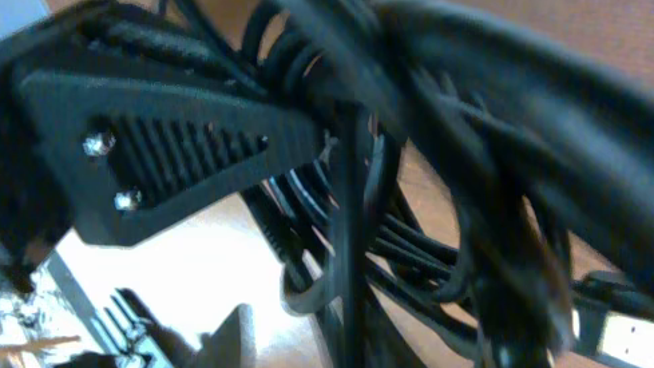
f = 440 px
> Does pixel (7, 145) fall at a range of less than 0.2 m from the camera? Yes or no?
yes
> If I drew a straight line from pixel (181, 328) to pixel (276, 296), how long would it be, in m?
about 0.154 m
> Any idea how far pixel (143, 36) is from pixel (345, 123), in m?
about 0.068 m
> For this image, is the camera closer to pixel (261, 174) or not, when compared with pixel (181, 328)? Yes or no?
yes
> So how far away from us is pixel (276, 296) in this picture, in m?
about 0.494 m
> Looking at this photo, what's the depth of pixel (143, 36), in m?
about 0.128 m
